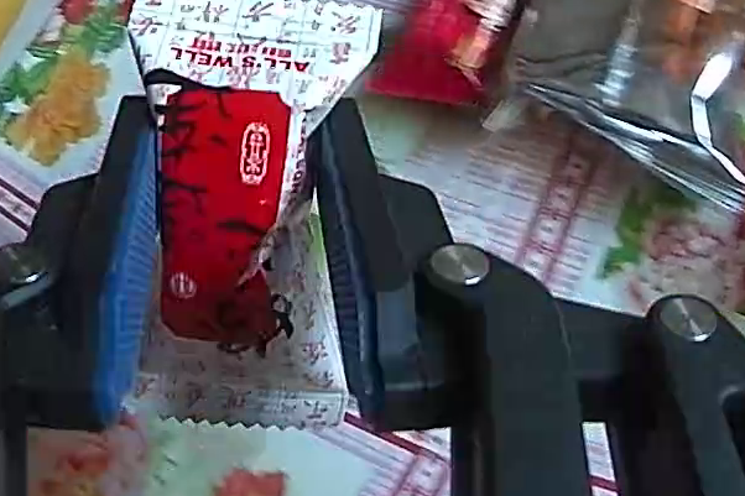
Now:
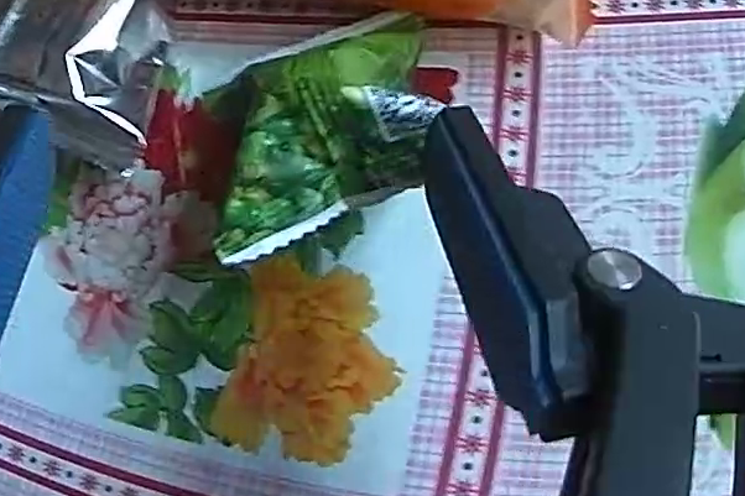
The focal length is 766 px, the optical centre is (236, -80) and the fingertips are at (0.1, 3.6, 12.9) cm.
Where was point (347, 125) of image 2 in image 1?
out of view
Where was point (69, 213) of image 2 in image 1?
[643, 250]
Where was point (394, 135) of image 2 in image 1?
out of view
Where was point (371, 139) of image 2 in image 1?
out of view
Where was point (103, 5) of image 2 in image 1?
[708, 50]
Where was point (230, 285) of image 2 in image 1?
out of view
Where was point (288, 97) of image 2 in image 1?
out of view
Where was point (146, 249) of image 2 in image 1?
[719, 290]
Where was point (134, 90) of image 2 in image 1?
[732, 138]
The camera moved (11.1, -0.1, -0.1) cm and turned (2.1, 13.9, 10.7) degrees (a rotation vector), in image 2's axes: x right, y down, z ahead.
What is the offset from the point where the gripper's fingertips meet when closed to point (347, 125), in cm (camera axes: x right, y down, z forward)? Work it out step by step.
Same point in image 1: out of view, so can't triangulate
Depth by eye ≈ 13.0 cm
Right of the camera = (x − centre x) × depth / focal length = (347 − 236) × 13.0 / 766 = 1.9 cm
Down from the camera = (y − centre y) × depth / focal length = (125 − (-80)) × 13.0 / 766 = 3.5 cm
Offset = (right, down, depth) − fingertips = (1.9, 3.5, 13.0) − (0.1, 3.6, 12.9) = (1.8, -0.1, 0.1) cm
Between the fingers? yes
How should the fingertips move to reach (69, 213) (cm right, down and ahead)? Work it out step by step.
Same point in image 1: (643, 250)
Lens distortion: too large to triangulate
Depth by eye ≈ 16.9 cm
Right of the camera ≈ -4.0 cm
Down from the camera ≈ 6.9 cm
Offset = (right, down, depth) − fingertips = (-4.0, 6.9, 16.9) − (0.1, 3.6, 12.9) = (-4.1, 3.3, 4.0) cm
Between the fingers? no
